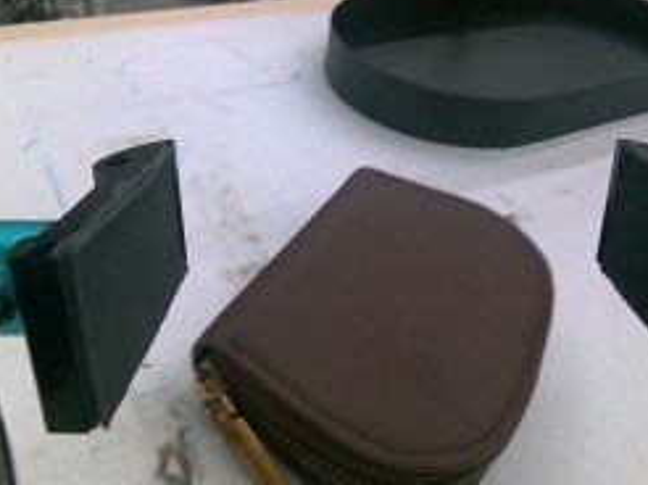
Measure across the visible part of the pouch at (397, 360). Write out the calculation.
Real size ≈ 8.3 cm
Endpoints: (282, 251), (496, 454)
Size in the image = √((496 - 282)² + (454 - 251)²) = 295 px
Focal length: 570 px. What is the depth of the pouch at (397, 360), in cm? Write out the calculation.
Depth = focal length × real size / size in the image = 570 × 8.3 / 295 = 16.0 cm
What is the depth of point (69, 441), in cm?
15.6
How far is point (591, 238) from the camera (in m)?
0.253
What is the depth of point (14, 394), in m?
0.165
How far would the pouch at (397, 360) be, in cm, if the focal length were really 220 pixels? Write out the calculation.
Depth = focal length × real size / size in the image = 220 × 8.3 / 295 = 6.2 cm
